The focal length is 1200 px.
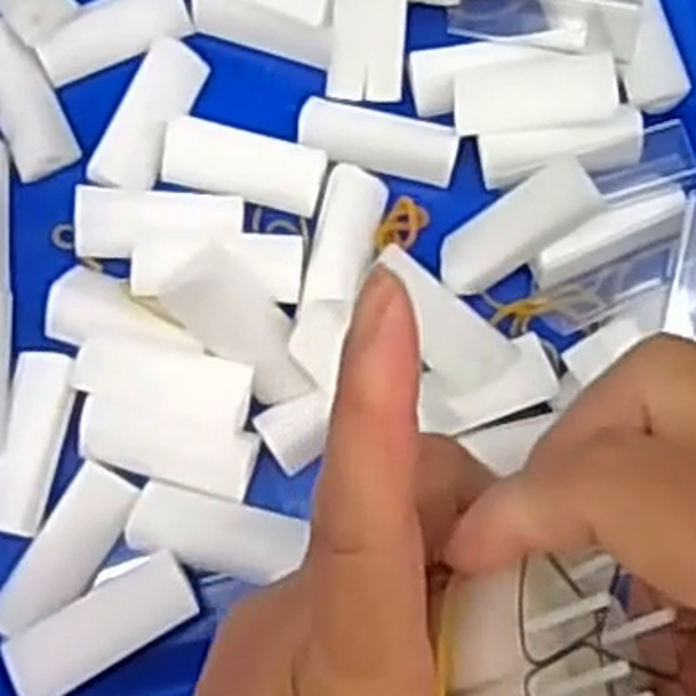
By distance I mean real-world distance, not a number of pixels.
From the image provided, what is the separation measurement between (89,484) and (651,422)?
0.16 m

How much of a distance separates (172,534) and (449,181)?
123mm

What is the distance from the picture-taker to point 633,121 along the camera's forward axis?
0.33 metres

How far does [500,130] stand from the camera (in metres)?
0.33

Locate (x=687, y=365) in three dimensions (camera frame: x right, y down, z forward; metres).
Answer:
(0.059, 0.003, 0.209)

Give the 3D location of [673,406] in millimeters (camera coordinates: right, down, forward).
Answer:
(56, 10, 206)

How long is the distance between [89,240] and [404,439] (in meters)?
0.16

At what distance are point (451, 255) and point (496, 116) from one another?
4.3cm

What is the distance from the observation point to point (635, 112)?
0.33 m

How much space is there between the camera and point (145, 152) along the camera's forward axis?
0.34m

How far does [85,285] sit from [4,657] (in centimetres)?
9.4

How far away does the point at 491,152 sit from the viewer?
336 mm

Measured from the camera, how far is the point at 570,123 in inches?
13.06

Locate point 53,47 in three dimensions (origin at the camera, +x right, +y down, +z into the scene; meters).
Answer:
(-0.086, -0.087, 0.343)

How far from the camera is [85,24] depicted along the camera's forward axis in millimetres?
345

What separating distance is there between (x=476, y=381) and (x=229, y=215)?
8.3 centimetres

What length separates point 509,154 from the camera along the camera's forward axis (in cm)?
33.7

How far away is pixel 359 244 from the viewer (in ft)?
1.08
